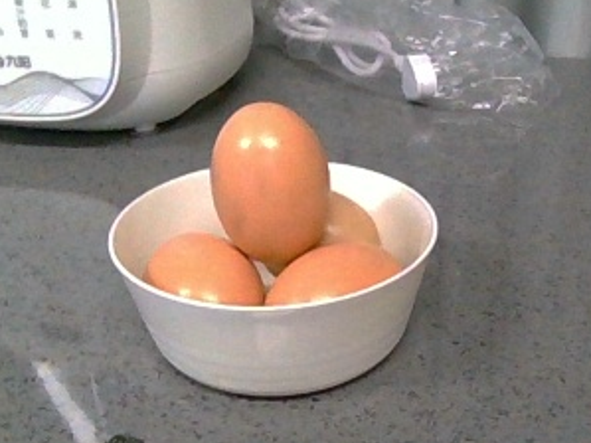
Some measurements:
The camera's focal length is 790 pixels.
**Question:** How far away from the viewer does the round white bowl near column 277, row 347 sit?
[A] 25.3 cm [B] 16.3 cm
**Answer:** A

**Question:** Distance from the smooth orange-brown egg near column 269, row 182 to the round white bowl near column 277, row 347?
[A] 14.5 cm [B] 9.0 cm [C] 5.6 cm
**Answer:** C

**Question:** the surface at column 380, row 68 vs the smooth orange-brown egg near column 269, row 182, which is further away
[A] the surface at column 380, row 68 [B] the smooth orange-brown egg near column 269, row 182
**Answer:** A

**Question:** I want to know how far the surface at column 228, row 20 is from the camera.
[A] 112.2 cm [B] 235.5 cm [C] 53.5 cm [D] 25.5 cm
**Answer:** C

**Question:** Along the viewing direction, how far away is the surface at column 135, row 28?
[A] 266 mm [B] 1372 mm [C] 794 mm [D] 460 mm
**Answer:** D

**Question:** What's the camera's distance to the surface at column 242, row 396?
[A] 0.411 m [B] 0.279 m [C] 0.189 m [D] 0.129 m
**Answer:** B

